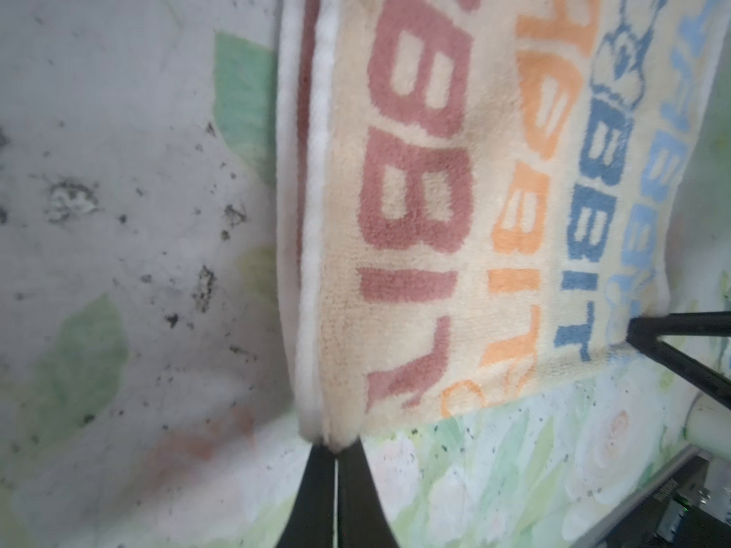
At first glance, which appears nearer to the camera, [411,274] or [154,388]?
[154,388]

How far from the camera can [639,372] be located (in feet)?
0.867

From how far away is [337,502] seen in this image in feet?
0.224

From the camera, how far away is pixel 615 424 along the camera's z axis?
0.257 meters

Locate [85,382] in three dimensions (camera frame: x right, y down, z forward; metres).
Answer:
(-0.073, 0.026, 0.074)

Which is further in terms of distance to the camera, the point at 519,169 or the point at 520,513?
the point at 520,513

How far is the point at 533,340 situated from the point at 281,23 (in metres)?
0.164

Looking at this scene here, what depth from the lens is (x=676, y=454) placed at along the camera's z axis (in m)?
0.349

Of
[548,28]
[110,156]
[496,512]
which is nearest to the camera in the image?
[110,156]

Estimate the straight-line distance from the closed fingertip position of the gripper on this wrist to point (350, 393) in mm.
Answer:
15

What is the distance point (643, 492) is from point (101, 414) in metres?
0.430

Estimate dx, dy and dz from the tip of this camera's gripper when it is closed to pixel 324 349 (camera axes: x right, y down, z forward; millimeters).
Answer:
(-4, -25, 4)

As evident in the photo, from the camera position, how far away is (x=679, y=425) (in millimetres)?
338

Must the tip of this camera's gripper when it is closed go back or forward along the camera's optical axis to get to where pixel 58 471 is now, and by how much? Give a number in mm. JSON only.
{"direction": "back", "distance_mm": 21}

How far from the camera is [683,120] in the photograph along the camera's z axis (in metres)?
0.200

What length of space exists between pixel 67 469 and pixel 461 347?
13.4 cm

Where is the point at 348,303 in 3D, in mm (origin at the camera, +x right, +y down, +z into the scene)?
(-6, 9, 103)

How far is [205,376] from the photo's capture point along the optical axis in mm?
90

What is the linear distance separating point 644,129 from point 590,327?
10.4 centimetres

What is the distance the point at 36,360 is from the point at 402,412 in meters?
0.114

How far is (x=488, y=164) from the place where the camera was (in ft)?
0.381

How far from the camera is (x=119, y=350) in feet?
0.252

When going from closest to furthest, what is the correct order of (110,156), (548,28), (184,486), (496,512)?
(110,156) → (184,486) → (548,28) → (496,512)

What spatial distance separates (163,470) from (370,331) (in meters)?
0.074

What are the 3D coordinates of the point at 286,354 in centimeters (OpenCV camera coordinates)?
(-2.7, 2.5, 10.2)

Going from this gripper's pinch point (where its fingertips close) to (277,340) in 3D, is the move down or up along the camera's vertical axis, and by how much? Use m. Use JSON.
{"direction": "up", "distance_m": 0.027}

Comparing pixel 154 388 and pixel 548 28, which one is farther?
pixel 548 28
